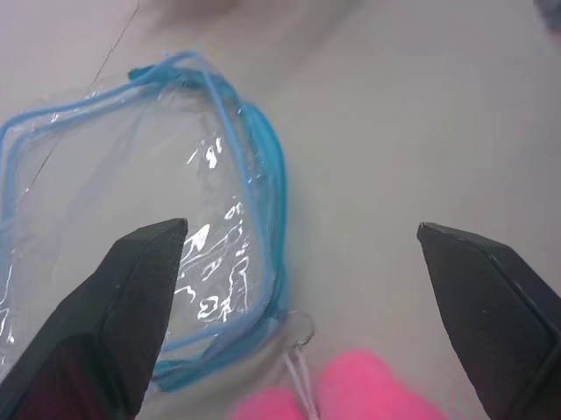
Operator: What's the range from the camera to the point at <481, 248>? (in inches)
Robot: 2.9 in from the camera.
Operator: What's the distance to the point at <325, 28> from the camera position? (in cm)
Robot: Depth: 31.0 cm.
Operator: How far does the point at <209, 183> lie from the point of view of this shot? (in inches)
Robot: Looks like 9.2 in.
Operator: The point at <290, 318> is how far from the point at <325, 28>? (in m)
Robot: Around 0.260 m, point to point.
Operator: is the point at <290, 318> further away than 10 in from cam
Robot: No.
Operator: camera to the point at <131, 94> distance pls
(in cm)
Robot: 31.8 cm or so.
